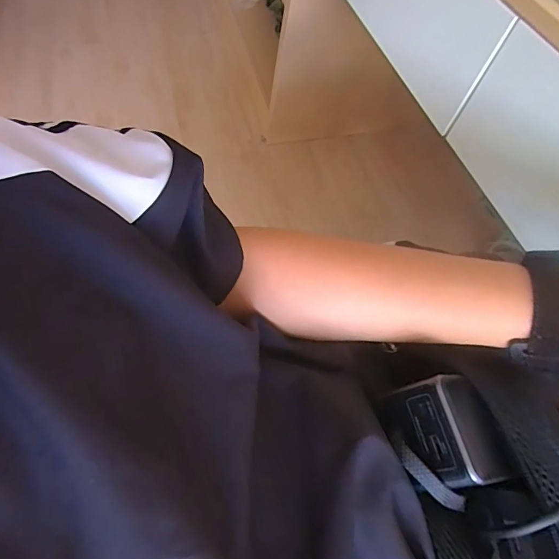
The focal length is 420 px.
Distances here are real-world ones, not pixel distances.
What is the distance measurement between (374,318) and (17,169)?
0.22 meters

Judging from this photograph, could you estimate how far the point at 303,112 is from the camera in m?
1.25

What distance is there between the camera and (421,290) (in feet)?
0.90

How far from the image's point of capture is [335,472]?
9.22 inches

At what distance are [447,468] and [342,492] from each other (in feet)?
0.19

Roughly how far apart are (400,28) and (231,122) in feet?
1.91

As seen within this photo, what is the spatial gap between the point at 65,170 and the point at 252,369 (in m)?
0.14

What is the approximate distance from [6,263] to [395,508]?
22.2cm

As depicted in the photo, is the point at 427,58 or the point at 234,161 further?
the point at 234,161

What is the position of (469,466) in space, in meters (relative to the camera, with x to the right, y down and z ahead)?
(0.094, 0.091, 0.247)

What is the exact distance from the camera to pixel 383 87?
3.897 ft

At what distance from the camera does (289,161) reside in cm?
133.3

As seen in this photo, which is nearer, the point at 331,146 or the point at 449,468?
the point at 449,468

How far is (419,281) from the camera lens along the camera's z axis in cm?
27.4

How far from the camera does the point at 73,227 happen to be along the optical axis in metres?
0.18

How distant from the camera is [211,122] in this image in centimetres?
134.5

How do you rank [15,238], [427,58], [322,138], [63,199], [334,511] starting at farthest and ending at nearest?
[322,138]
[427,58]
[334,511]
[63,199]
[15,238]

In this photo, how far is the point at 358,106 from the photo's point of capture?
4.052 ft

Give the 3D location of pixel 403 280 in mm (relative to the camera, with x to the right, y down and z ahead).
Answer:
(75, -3, 277)

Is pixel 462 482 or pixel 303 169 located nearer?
pixel 462 482

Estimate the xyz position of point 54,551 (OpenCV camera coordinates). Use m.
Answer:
(-0.071, 0.082, 0.138)

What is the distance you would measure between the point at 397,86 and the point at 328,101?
19.6 cm

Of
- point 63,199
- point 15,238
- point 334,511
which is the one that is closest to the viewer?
point 15,238
